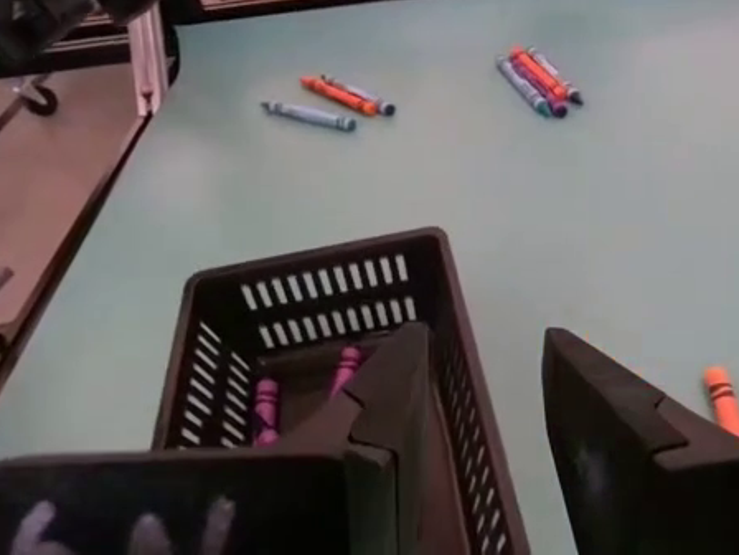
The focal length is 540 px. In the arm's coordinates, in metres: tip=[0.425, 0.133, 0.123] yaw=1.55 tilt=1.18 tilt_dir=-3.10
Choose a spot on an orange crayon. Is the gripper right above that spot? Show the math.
Orange crayon: pixel (718, 380)
Going straight down, the gripper lands at: (509, 493)
Offset right in the image ≈ 0.091 m
Offset up in the image ≈ 0.062 m
Image right, in the arm's axes = (cos(yaw), sin(yaw)) = (cos(1.55), sin(1.55)) = (0.021, 1.000)
Image up, in the arm's axes = (-sin(yaw), cos(yaw)) = (-1.000, 0.021)
Move = offset right × image right + offset up × image up = 0.091 × (0.021, 1.000) + 0.062 × (-1.000, 0.021) = (-0.060, 0.092) m
Goal = tip + move = (0.425, 0.133) + (-0.060, 0.092) = (0.365, 0.225) m
Distance to move = √((-0.060)² + 0.092²) = 0.110 m
Lined up (within 0.02 m)? 0.110 ≥ 0.02, so no
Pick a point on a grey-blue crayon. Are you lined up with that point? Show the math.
Grey-blue crayon: pixel (296, 111)
Going straight down, the gripper lands at: (509, 493)
Offset right in the image ≈ -0.134 m
Offset up in the image ≈ 0.300 m
Image right, in the arm's axes = (cos(yaw), sin(yaw)) = (cos(1.55), sin(1.55)) = (0.021, 1.000)
Image up, in the arm's axes = (-sin(yaw), cos(yaw)) = (-1.000, 0.021)
Move = offset right × image right + offset up × image up = -0.134 × (0.021, 1.000) + 0.300 × (-1.000, 0.021) = (-0.303, -0.128) m
Goal = tip + move = (0.425, 0.133) + (-0.303, -0.128) = (0.122, 0.005) m
Distance to move = √((-0.303)² + (-0.128)²) = 0.329 m
Lined up (within 0.02 m)? 0.329 ≥ 0.02, so no
